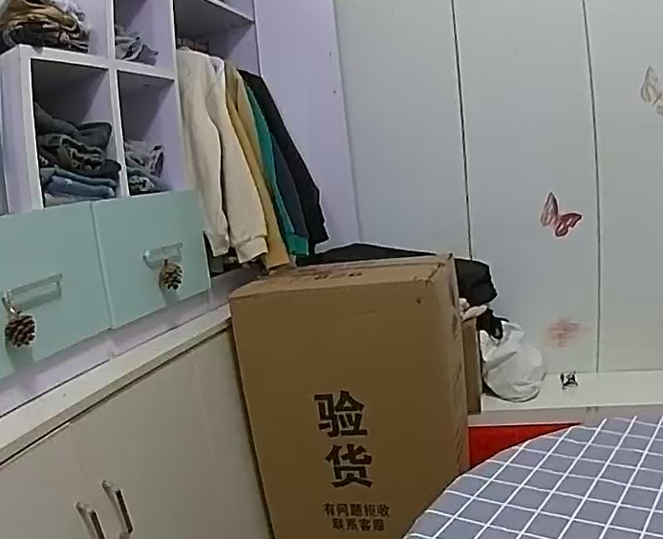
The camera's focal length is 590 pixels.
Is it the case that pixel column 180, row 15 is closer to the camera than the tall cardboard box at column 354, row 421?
No
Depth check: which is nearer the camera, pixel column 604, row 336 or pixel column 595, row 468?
Pixel column 595, row 468
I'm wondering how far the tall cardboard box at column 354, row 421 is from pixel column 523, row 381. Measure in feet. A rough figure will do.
2 ft
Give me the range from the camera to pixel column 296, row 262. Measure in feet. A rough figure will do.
5 ft
